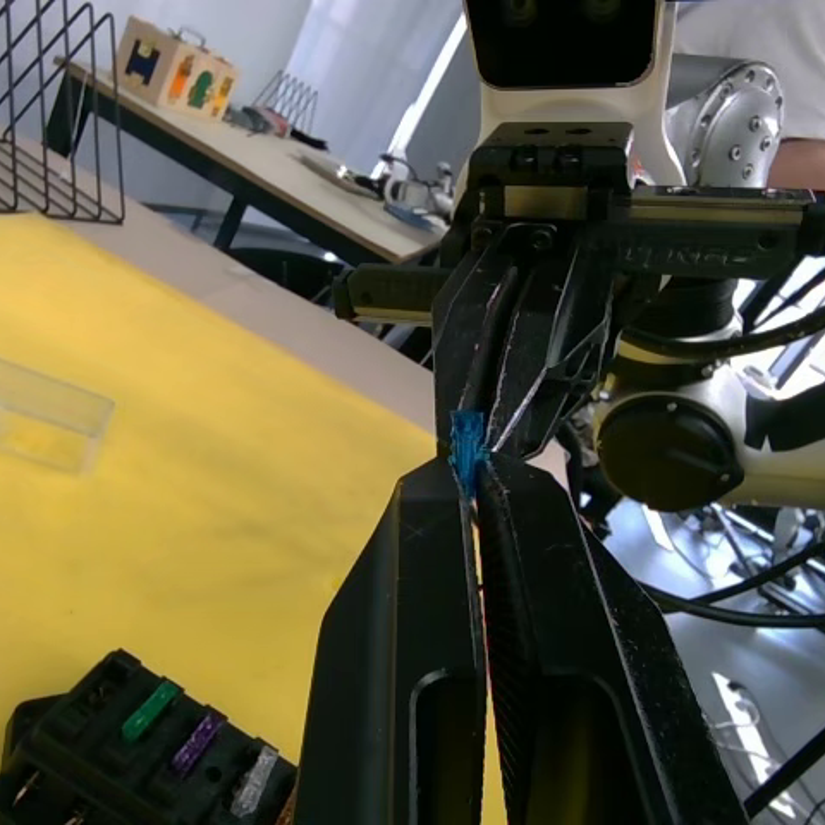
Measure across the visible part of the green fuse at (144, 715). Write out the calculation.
True size ≈ 2.0 cm
Opposite edges: (123, 739), (173, 684)
Apparent size = √((173 − 123)² + (739 − 684)²) = 74 px
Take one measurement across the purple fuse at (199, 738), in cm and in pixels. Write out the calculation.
True size ≈ 1.9 cm
Opposite edges: (175, 772), (218, 714)
Apparent size = √((218 − 175)² + (772 − 714)²) = 72 px
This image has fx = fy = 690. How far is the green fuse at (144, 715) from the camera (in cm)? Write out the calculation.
Distance = focal length × true size ÷ apparent size = 690 × 2.0 ÷ 74 = 18.6 cm
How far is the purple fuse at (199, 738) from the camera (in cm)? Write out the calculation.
Distance = focal length × true size ÷ apparent size = 690 × 1.9 ÷ 72 = 18.2 cm
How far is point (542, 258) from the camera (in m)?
0.152
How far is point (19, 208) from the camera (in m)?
0.548
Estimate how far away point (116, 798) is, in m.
0.166
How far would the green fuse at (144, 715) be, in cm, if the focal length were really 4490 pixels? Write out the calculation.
Distance = focal length × true size ÷ apparent size = 4490 × 2.0 ÷ 74 = 121.4 cm
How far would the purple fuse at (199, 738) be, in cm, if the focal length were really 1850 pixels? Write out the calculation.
Distance = focal length × true size ÷ apparent size = 1850 × 1.9 ÷ 72 = 48.8 cm
